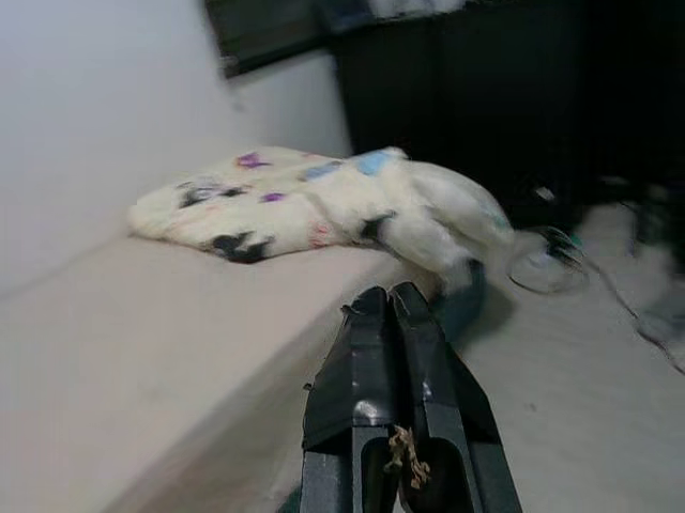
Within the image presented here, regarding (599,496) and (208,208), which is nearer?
(599,496)

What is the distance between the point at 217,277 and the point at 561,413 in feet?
2.803

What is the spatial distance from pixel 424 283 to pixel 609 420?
1.675ft

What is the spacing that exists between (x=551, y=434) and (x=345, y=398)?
1.085m

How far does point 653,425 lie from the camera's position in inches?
36.52

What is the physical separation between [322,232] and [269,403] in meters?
0.394

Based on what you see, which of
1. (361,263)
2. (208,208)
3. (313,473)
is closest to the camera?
(313,473)

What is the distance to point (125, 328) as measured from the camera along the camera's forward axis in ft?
2.899

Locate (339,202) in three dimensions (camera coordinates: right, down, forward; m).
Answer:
(-0.005, -0.108, 0.951)

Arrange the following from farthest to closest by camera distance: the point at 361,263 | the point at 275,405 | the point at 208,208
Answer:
1. the point at 208,208
2. the point at 361,263
3. the point at 275,405

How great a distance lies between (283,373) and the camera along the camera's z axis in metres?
0.742

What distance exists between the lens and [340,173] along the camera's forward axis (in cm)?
102.3

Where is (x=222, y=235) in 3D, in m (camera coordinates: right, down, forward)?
(-0.291, -0.039, 1.052)

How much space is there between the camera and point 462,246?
1005mm

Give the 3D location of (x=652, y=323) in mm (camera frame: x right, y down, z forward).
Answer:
(826, 190, 1147)

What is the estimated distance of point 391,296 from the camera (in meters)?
0.098

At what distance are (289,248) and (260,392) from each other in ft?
1.189

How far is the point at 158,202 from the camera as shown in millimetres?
1310

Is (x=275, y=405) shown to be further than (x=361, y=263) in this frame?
No

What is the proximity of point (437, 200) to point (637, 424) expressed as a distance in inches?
25.74

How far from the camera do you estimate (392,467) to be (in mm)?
65

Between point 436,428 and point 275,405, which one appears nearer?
point 436,428

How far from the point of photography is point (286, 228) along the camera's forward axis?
980 mm
